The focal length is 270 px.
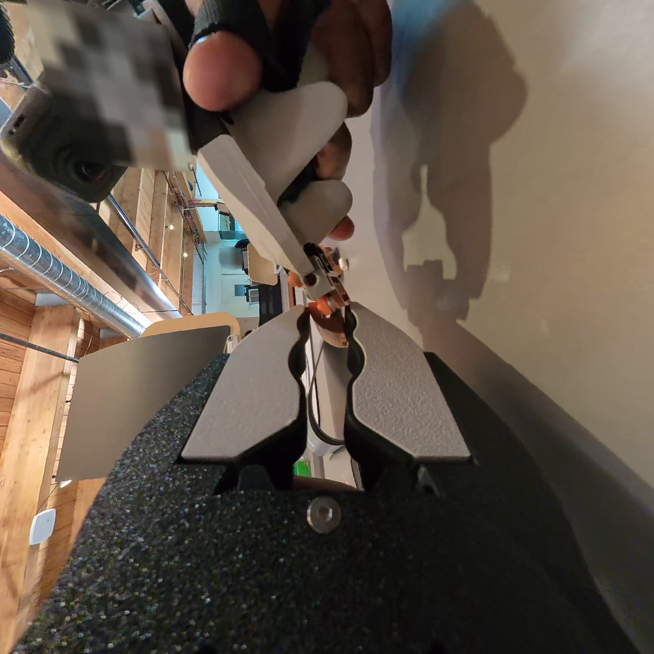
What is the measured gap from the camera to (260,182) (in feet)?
0.31

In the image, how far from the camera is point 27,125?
0.426 feet

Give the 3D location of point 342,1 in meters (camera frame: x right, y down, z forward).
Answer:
(0.007, -0.141, 0.119)

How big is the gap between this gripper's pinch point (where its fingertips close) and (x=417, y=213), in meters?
0.07

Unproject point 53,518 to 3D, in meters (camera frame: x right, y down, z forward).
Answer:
(-2.643, 1.854, 2.650)

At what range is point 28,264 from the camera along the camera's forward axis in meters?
2.14

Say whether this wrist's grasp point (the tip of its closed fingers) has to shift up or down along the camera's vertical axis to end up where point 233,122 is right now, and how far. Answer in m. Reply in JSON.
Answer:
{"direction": "up", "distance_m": 0.068}

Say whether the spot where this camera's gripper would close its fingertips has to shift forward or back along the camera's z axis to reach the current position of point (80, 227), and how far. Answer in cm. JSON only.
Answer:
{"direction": "forward", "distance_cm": 249.7}

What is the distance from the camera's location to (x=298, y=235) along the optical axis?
16.3 centimetres

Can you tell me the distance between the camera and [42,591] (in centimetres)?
301.2

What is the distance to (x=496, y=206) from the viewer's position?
3.80 inches

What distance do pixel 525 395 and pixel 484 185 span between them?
7.6 cm

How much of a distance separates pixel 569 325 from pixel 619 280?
15 mm

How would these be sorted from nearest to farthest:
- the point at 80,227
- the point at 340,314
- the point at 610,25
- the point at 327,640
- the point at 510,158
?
the point at 327,640, the point at 610,25, the point at 510,158, the point at 340,314, the point at 80,227

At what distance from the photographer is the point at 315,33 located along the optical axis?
0.403 feet

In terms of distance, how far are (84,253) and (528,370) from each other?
13.138 ft

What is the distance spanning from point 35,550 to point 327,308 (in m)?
4.15

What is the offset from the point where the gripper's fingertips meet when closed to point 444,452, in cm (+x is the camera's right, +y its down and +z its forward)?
(2.8, 3.9, -8.0)

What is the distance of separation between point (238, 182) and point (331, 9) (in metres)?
0.10

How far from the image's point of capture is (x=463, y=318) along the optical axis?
0.12 m

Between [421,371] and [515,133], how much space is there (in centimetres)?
8.2

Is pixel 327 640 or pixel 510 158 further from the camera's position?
pixel 510 158

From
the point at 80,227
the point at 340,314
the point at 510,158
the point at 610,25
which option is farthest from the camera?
the point at 80,227

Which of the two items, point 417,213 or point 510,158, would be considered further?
point 417,213

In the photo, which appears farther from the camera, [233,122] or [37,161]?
[37,161]

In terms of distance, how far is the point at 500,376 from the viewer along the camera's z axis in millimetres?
99

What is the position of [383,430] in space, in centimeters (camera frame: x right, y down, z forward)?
(1.4, 2.6, 6.9)
